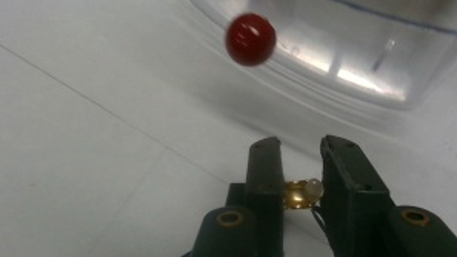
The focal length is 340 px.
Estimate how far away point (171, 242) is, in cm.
12.8
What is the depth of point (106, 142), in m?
0.14
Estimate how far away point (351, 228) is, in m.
0.07
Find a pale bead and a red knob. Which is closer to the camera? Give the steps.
Pale bead: at (302, 193), depth ≈ 8.7 cm
Red knob: at (251, 37), depth ≈ 10.7 cm
Compare the depths: 8.7 < 10.7
Closer: pale bead
